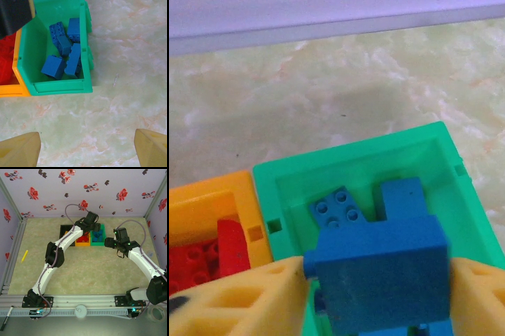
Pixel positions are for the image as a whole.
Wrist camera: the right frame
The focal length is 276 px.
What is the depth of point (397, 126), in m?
0.26
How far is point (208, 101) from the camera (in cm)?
23.5
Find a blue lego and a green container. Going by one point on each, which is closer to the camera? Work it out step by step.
Blue lego: pixel (385, 259), depth ≈ 7.7 cm
Green container: pixel (359, 150), depth ≈ 16.1 cm
Compare the depths: 7.7 < 16.1
Closer to the camera: blue lego
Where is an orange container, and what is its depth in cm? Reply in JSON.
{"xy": [199, 199], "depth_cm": 13.7}
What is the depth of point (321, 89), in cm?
25.9
